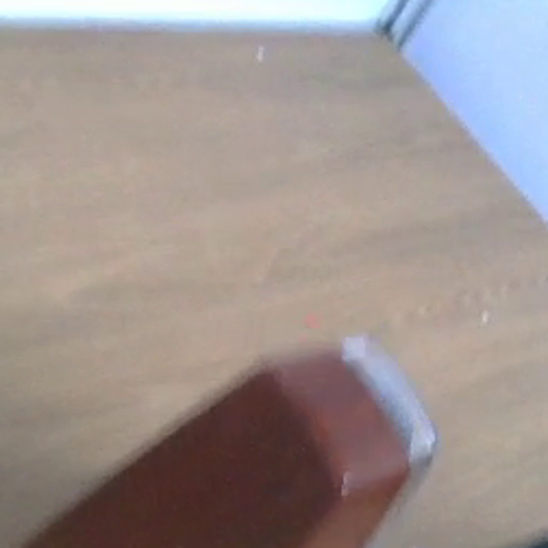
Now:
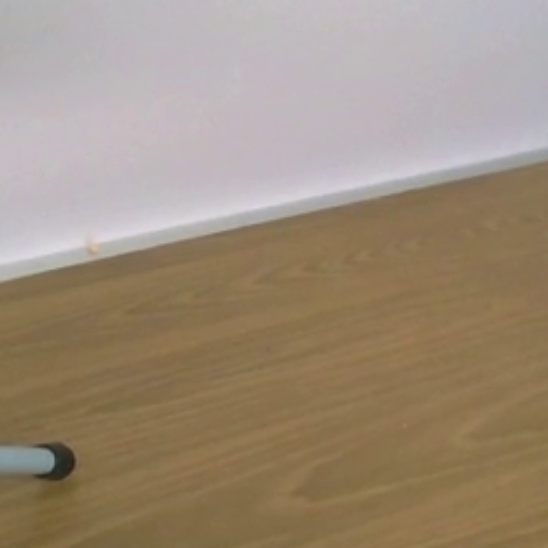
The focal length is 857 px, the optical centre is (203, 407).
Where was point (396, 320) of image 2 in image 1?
[18, 161]
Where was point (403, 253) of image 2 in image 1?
[40, 90]
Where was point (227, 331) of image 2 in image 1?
out of view
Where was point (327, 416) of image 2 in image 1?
out of view
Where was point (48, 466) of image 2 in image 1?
out of view
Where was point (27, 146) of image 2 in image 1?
out of view
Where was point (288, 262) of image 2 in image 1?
out of view
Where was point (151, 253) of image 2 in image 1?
out of view
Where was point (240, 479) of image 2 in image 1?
out of view
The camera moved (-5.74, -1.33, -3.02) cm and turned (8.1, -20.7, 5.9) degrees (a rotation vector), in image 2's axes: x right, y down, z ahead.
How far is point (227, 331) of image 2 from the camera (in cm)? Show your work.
Match in image 1: out of view, so can't triangulate
Depth: about 53.3 cm
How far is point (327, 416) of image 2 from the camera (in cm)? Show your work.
Match in image 1: out of view, so can't triangulate
Depth: about 48.9 cm
